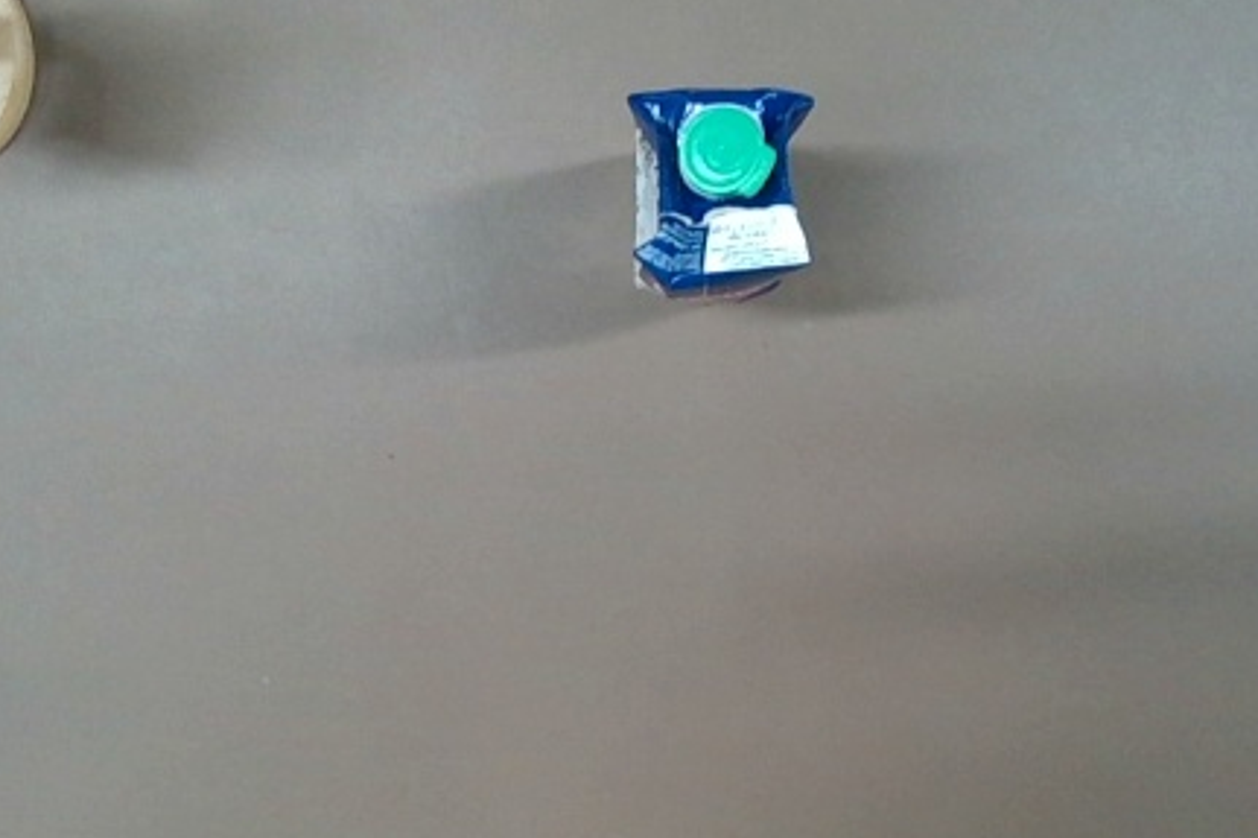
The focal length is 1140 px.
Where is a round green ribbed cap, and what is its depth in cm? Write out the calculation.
Position in the image: (725, 153)
Edges: (678, 150), (772, 150)
Size in the image = 772 - 678 = 94 px
Real size: about 3.4 cm
Depth = focal length * real size / size in the image = 1140 * 3.4 / 94 = 41.2 cm
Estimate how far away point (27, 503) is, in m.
0.645
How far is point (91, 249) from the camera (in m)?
0.613
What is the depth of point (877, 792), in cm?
67.6
